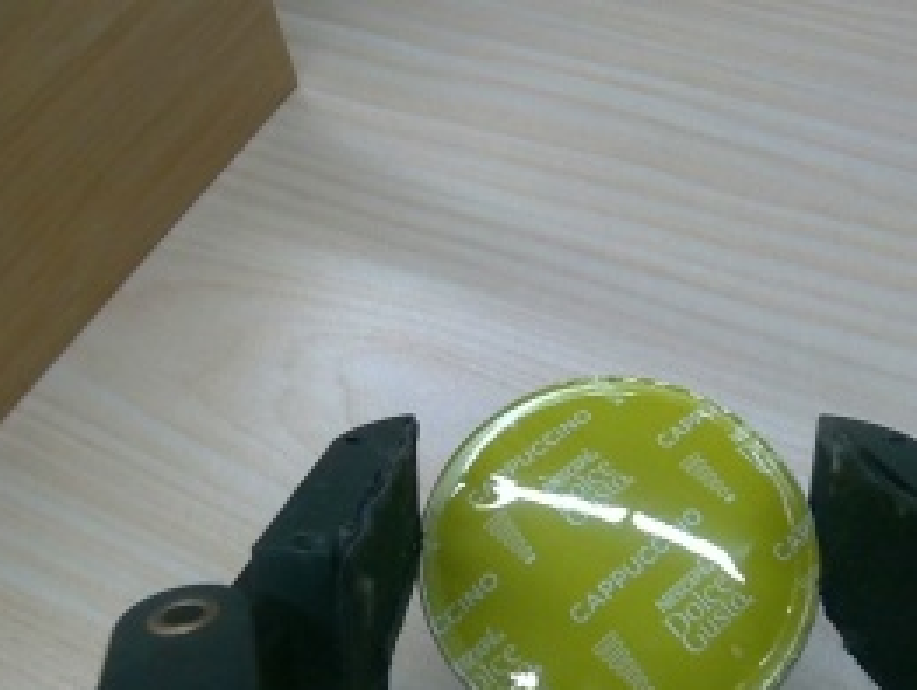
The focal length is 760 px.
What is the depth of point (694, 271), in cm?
18.2
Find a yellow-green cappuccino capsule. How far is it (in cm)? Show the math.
Position in the image: (617, 565)
Endpoints: (425, 567), (817, 567)
Size in the image = 817 − 425 = 392 px
Real size ≈ 4.7 cm
Distance = focal length × real size ÷ size in the image = 760 × 4.7 ÷ 392 = 9.1 cm
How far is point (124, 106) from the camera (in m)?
0.165
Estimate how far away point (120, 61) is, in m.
0.161
